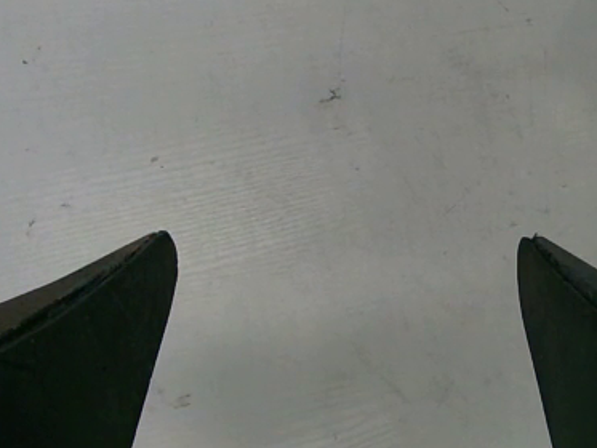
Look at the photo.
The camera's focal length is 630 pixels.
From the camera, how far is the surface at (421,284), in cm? 36.0 centimeters
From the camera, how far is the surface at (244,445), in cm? 34.6 centimeters
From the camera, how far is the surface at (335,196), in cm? 36.1 centimeters
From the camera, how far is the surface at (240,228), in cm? 35.6 centimeters
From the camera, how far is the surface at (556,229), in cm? 36.8 centimeters
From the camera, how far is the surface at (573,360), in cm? 10.8 centimeters
